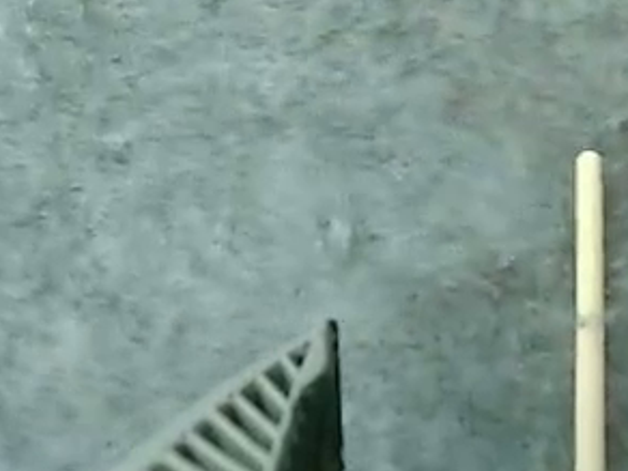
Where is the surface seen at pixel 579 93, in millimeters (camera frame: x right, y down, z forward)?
(59, -32, 211)

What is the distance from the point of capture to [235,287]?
20.1cm

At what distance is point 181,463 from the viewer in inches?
3.99

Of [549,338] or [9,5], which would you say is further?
[9,5]

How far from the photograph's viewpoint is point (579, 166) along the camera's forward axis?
201 millimetres

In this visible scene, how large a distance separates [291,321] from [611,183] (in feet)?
0.243

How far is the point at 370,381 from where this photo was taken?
19.1cm

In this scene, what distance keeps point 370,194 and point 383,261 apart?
0.050 ft

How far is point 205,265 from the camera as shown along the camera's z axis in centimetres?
20.3

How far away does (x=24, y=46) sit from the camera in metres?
0.227

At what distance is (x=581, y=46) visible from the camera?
21.6 centimetres

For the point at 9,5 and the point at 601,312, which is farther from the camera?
the point at 9,5

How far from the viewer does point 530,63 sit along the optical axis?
0.706 feet

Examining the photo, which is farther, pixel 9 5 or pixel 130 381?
pixel 9 5

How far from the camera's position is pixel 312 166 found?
21.0 cm

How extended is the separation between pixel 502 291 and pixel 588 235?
0.070 ft

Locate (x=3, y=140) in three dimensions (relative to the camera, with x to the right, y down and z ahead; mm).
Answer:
(-66, -21, 218)

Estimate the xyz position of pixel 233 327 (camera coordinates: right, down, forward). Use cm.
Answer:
(-1.6, 1.8, 19.8)

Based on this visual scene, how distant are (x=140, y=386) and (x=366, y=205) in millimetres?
57

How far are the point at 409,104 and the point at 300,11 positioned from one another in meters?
0.035
